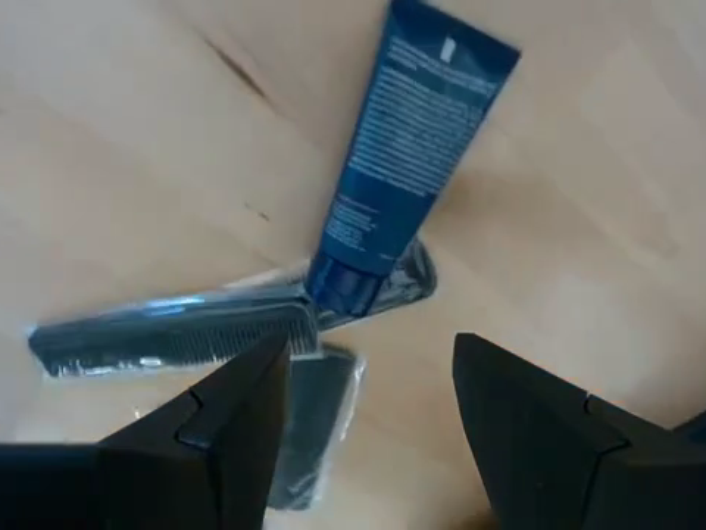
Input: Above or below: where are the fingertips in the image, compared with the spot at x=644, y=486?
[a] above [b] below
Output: [a]
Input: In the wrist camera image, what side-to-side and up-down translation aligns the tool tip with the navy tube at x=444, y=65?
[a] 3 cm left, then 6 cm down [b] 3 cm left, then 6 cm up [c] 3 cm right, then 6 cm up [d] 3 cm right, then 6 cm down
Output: [c]
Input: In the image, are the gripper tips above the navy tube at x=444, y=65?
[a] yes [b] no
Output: [b]
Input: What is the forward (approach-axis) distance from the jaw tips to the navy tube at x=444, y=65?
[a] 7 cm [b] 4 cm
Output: [a]
